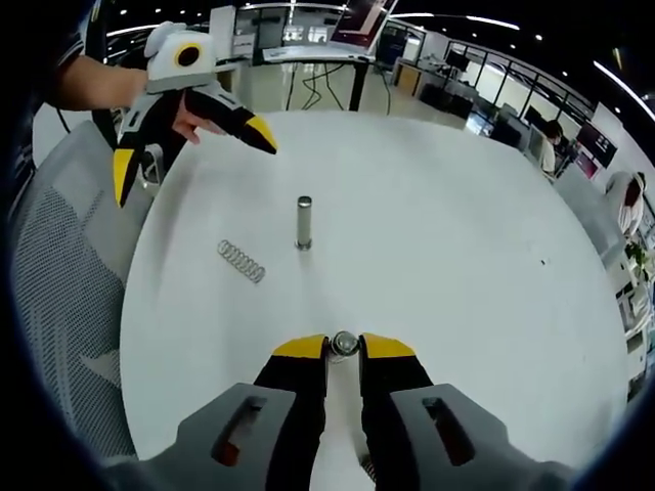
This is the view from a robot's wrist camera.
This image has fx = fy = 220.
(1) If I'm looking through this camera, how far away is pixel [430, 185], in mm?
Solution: 308 mm
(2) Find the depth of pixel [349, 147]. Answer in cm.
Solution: 34.3 cm
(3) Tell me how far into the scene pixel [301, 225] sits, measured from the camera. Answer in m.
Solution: 0.182 m
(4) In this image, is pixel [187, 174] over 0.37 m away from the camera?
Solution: No
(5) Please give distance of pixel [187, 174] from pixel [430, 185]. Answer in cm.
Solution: 37.4 cm
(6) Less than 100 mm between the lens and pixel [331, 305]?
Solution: No
